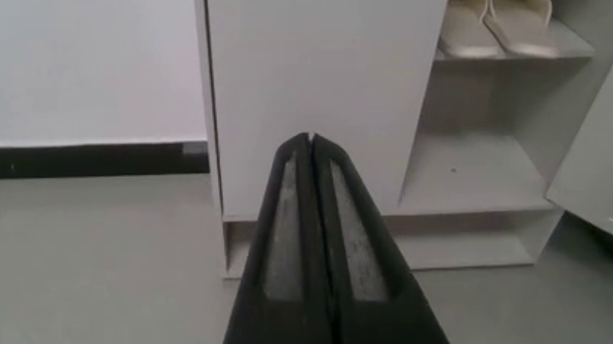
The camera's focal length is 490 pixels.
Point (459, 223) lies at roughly 89 centimetres from the camera.
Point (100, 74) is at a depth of 82 centimetres.
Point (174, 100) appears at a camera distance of 87 centimetres.
